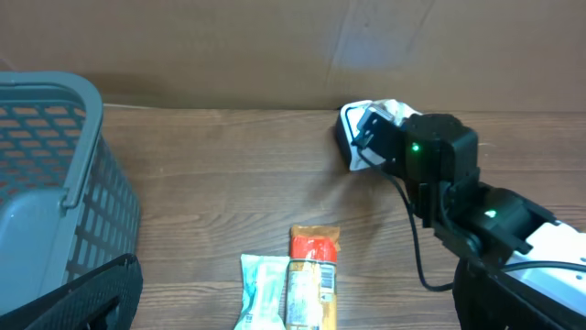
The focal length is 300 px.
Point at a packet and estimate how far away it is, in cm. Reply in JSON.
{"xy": [312, 290], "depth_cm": 49.7}
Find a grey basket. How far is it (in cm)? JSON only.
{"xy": [70, 210], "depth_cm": 29.9}
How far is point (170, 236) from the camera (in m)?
0.545
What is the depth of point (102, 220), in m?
0.378
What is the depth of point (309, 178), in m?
0.628
